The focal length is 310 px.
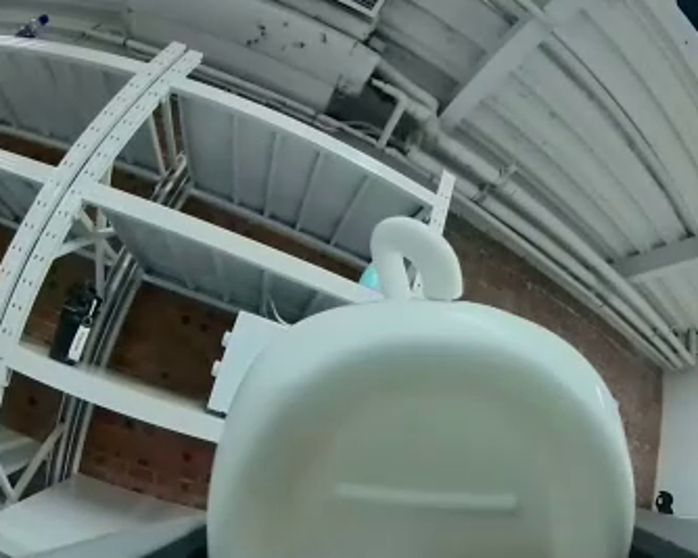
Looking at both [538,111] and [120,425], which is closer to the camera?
[120,425]

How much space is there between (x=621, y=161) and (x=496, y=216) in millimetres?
855

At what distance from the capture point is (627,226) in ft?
5.919

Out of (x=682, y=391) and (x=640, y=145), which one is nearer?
(x=640, y=145)

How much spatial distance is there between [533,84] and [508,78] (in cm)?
13.2

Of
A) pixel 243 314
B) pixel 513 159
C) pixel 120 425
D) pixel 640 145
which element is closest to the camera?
pixel 243 314

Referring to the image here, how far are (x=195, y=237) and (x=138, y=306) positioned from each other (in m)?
0.702

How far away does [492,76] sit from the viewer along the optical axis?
1296mm

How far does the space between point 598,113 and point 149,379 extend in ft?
8.003

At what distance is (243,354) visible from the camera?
2.300 ft

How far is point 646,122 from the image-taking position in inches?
47.33

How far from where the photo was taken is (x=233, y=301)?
1.249 m

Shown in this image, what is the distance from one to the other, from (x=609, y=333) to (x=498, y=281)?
4.898ft

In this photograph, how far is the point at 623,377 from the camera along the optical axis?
2180mm

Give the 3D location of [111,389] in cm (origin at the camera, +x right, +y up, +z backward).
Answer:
(-50.2, -20.0, -56.9)

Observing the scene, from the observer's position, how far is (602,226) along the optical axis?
1916mm

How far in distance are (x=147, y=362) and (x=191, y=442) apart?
13.94 inches

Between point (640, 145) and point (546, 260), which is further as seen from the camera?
point (546, 260)

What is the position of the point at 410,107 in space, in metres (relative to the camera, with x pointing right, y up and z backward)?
(0.269, 0.839, -1.481)

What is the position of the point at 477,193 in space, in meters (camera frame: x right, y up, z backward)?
(0.694, 0.501, -1.688)

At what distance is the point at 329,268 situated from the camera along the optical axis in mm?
1496

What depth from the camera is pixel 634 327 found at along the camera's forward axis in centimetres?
217.3

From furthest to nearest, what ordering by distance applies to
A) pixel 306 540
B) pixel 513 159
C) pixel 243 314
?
1. pixel 513 159
2. pixel 243 314
3. pixel 306 540
